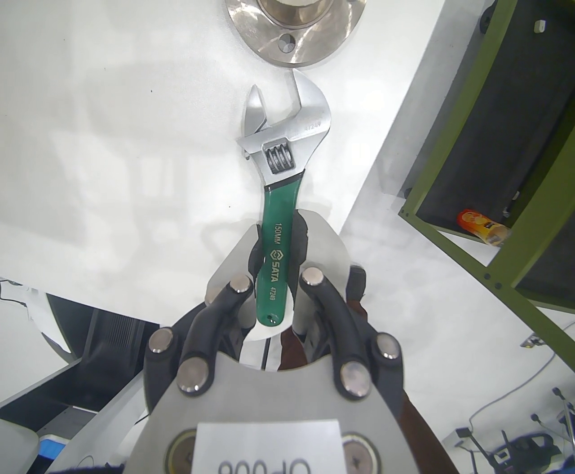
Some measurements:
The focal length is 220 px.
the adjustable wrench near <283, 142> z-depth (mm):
101
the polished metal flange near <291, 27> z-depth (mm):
80
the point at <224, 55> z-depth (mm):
92
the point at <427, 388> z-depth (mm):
1292
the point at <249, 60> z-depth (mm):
92
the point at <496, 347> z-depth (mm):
1132
